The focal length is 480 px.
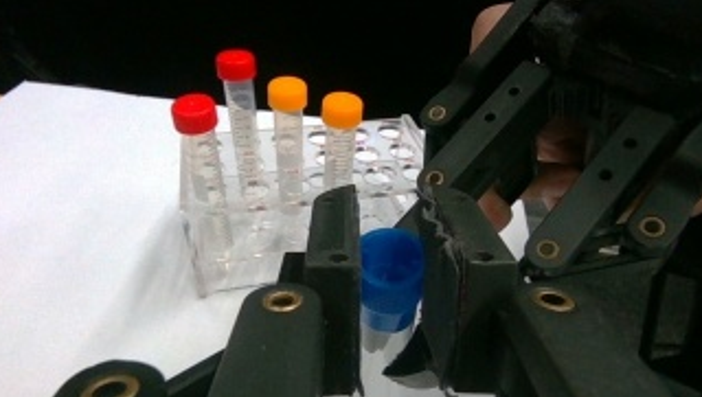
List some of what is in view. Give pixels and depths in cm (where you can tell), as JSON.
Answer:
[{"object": "blue cap", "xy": [391, 273], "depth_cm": 9.4}, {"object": "tube", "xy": [385, 319], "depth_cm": 9.4}, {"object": "clear rack", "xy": [378, 163]}]

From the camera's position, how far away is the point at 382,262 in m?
0.10

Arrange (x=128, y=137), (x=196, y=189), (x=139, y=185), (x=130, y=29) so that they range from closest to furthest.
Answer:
(x=196, y=189) → (x=139, y=185) → (x=128, y=137) → (x=130, y=29)

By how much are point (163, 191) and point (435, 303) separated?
0.33 m

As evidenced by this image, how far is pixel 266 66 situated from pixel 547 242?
39.14 inches

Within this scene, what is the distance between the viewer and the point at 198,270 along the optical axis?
279 millimetres

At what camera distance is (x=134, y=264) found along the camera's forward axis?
0.31 metres

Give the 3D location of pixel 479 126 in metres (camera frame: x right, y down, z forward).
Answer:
(0.036, -0.020, 0.136)

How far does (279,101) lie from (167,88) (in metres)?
1.03

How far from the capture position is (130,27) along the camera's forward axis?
109.5 cm

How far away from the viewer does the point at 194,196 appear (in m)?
0.26

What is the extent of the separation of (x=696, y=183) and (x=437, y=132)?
2.52 inches

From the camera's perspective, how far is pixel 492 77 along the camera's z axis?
0.473ft

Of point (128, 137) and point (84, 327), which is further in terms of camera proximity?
point (128, 137)

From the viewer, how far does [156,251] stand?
1.061 feet

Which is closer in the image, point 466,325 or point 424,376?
point 466,325

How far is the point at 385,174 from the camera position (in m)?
0.30

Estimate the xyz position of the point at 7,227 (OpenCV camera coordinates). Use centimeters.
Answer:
(-24.3, 2.0, 33.1)
